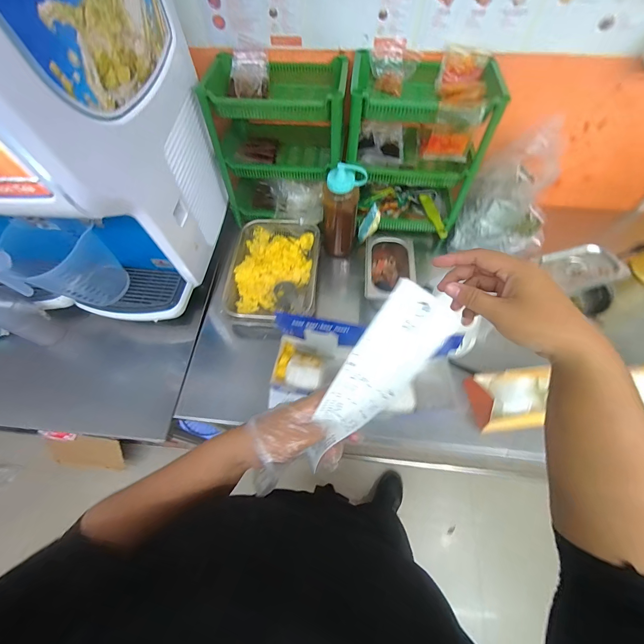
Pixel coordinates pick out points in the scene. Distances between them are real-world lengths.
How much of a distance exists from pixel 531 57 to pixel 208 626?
1102 millimetres

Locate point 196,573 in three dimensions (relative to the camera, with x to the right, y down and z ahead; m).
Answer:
(-0.165, 0.332, 0.416)

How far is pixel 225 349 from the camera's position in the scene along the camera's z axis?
3.402ft

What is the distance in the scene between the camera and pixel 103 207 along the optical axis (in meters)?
0.46

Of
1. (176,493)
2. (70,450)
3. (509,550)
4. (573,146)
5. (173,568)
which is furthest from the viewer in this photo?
(70,450)

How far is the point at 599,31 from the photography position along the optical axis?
606mm

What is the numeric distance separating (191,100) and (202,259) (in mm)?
318

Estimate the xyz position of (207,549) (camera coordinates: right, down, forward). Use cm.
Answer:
(-15.6, 31.0, 43.0)

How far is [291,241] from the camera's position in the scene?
81.9 centimetres

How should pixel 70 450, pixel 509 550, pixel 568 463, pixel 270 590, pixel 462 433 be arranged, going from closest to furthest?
pixel 568 463
pixel 270 590
pixel 462 433
pixel 509 550
pixel 70 450

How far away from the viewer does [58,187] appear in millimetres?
396

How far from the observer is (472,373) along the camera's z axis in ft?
2.11

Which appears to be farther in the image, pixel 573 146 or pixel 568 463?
pixel 573 146

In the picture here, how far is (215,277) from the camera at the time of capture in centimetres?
83.0

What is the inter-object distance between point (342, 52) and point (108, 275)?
703 millimetres

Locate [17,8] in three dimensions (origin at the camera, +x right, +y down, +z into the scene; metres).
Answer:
(-0.305, -0.314, 0.316)

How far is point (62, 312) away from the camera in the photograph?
2.454ft

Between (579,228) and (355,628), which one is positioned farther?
(579,228)

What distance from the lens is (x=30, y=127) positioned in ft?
1.13

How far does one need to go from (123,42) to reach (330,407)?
57.5cm

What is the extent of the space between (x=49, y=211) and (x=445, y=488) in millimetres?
1678

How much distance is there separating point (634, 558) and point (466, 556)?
1.34 meters
